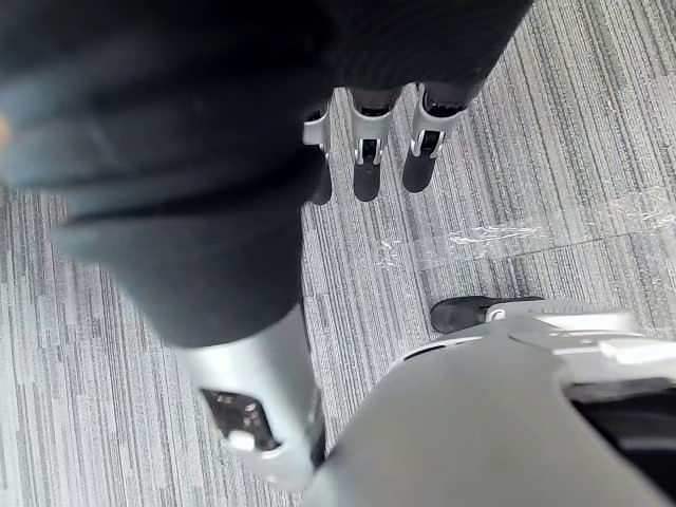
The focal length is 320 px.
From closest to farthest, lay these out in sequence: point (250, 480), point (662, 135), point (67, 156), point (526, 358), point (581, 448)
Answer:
1. point (67, 156)
2. point (581, 448)
3. point (526, 358)
4. point (662, 135)
5. point (250, 480)

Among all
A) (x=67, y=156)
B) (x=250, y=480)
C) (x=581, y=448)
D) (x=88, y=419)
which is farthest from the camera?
(x=88, y=419)

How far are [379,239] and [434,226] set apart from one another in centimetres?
10.5

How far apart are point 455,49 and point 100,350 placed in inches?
42.48

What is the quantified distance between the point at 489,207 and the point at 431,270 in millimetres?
150

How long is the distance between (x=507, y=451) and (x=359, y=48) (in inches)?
3.51

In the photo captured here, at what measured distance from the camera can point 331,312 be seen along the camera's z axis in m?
0.657

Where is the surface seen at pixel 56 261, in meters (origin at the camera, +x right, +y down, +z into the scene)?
(-0.828, -0.015, 0.974)

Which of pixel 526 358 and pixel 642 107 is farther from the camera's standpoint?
pixel 642 107

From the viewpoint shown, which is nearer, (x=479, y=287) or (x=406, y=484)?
(x=406, y=484)

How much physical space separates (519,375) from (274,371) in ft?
0.236

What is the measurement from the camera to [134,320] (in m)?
0.841

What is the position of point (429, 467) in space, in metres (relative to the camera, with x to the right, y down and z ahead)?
(0.022, 0.043, 0.068)

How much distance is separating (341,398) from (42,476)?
101.3cm

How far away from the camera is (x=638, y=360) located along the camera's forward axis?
0.318 feet

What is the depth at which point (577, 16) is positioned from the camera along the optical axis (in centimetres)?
54.0

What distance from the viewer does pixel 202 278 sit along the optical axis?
0.049m

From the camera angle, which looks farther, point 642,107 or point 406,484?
point 642,107

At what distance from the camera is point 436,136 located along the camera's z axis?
15.1 cm

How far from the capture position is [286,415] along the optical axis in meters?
0.067

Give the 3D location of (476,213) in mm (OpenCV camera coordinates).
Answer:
(266, -94, 573)

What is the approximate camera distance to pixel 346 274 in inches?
25.58

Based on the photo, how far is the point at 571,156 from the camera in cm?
53.3
